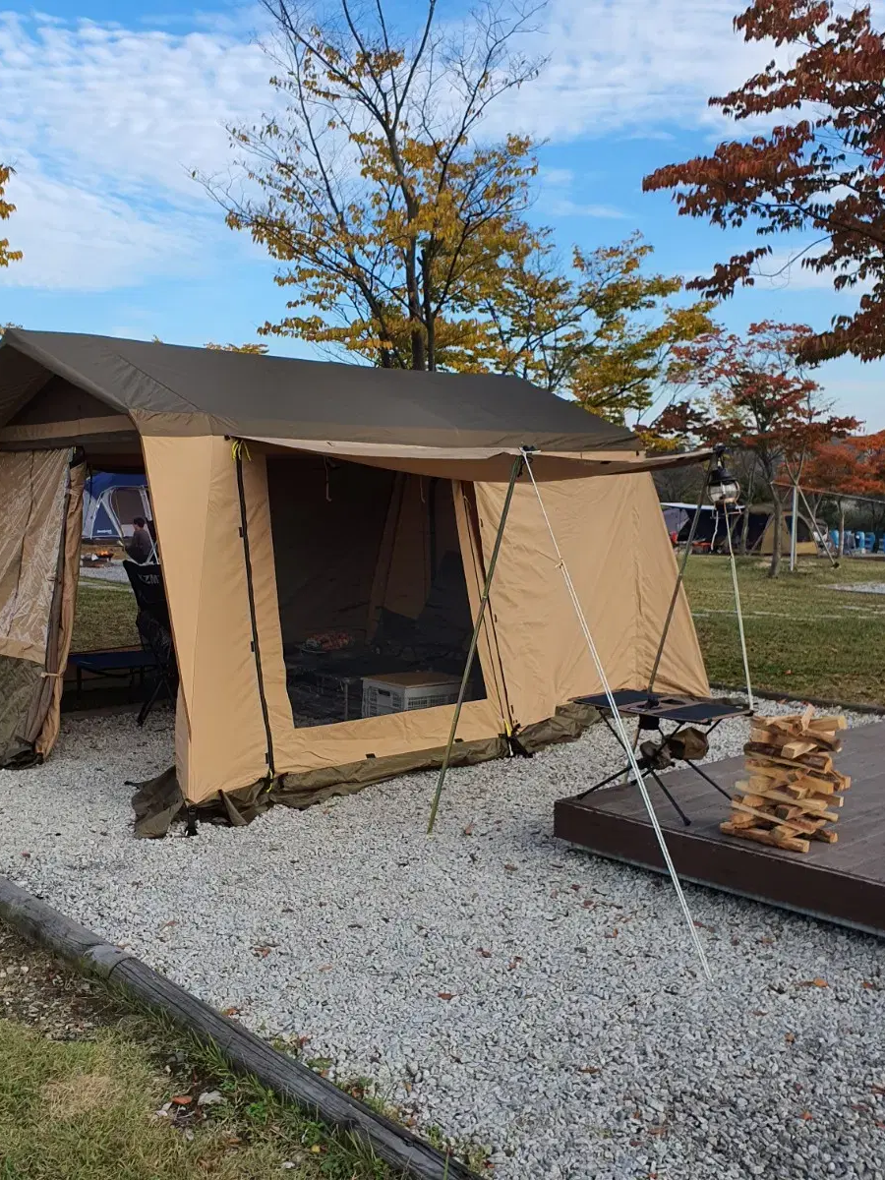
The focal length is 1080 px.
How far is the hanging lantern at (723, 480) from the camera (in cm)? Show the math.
Opposite edges: (715, 457), (735, 504)
True span ≈ 24.3 cm
Span in pixels = √((735 − 715)² + (504 − 457)²) = 51 px
Distance = focal length × true span ÷ span in pixels = 1080 × 24.3 ÷ 51 = 514.6 cm
